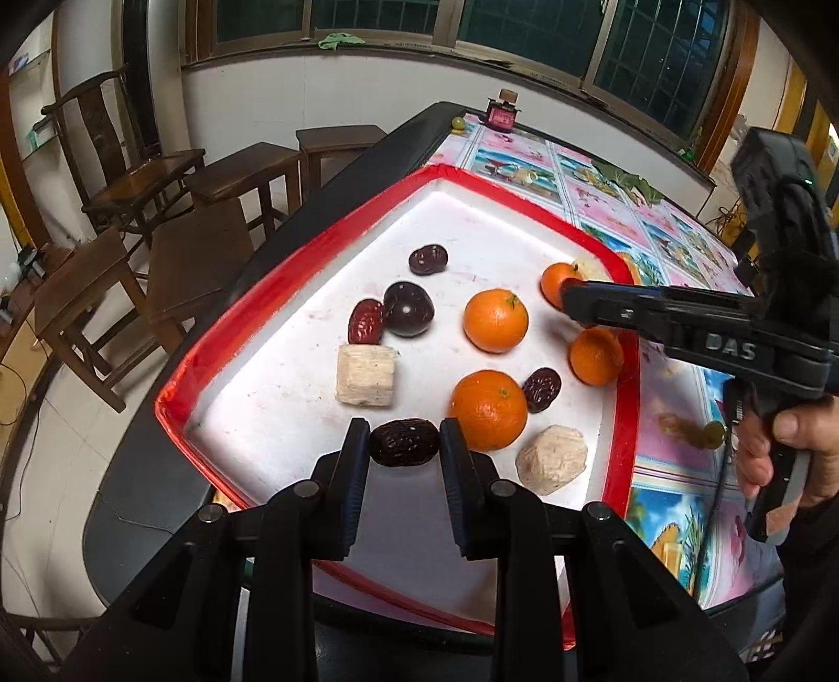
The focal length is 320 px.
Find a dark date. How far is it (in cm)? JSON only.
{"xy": [403, 441], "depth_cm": 11.5}
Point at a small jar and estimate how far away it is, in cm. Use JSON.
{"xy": [502, 109], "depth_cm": 47.2}
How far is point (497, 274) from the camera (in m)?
0.226
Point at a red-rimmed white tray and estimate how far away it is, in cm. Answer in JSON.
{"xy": [249, 406], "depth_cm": 14.1}
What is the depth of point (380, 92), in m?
1.073
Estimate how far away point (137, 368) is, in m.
0.880
